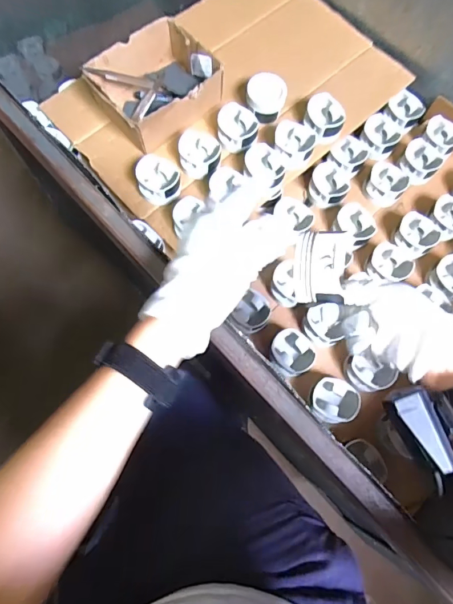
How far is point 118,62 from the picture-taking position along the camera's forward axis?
76.3cm

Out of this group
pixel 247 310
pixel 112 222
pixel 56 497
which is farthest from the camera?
pixel 247 310

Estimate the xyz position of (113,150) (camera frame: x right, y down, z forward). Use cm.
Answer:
(-21.5, -28.8, 77.7)

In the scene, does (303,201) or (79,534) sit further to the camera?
(303,201)

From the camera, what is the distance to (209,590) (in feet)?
1.231

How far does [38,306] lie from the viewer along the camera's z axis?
1135 millimetres

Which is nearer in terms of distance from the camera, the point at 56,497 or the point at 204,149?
the point at 56,497

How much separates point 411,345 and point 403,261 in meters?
0.424

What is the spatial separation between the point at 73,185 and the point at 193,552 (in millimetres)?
414

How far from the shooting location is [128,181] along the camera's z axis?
0.759 meters

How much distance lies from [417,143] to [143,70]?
0.567 metres

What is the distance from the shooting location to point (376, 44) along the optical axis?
879mm

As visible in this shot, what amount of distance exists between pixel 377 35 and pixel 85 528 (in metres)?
1.016

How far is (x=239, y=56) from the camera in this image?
87.0cm

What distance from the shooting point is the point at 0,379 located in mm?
1080

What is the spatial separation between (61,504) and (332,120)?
76.3cm

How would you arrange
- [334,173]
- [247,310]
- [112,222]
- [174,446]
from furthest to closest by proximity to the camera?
1. [334,173]
2. [247,310]
3. [174,446]
4. [112,222]

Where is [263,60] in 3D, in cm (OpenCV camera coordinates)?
(8.1, -52.4, 88.5)

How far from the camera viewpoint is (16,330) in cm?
111.5

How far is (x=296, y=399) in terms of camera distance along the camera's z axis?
0.374 metres

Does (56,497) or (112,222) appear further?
(112,222)

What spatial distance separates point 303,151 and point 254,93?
145mm

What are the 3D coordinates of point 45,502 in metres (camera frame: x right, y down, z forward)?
(-0.115, 0.128, 0.260)
